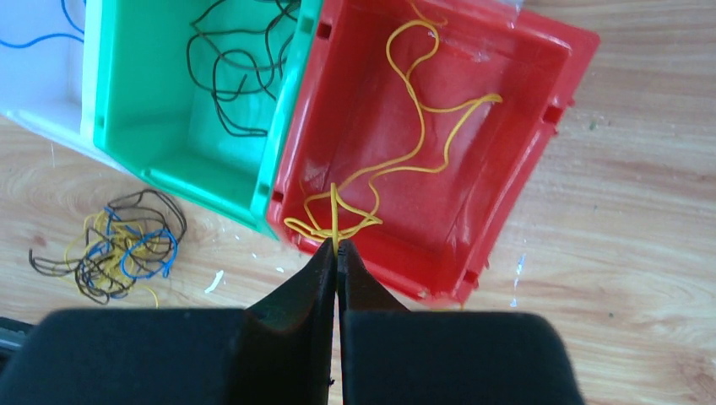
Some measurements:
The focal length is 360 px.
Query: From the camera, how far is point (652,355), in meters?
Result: roughly 0.256 m
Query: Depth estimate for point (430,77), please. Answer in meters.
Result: roughly 0.236 m
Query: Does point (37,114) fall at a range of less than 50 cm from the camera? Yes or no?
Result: yes
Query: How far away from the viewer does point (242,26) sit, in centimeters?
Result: roughly 25.2 cm
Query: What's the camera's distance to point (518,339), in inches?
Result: roughly 1.3 in
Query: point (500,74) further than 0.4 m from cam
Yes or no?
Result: no
